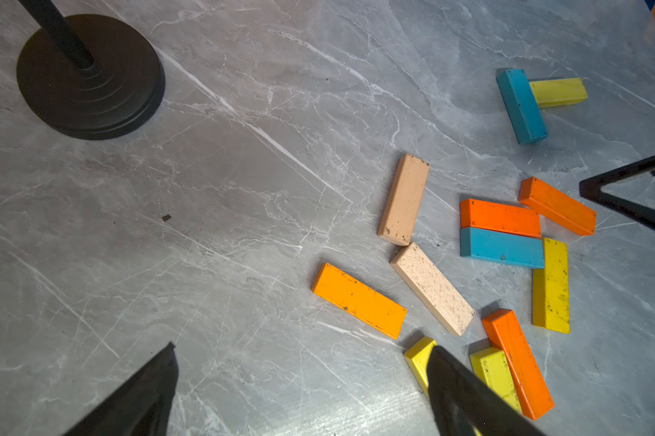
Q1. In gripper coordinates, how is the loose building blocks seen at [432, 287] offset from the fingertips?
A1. right 0.122 m, down 0.079 m, forward 0.127 m

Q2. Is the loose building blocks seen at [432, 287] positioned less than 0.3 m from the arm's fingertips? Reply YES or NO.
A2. YES

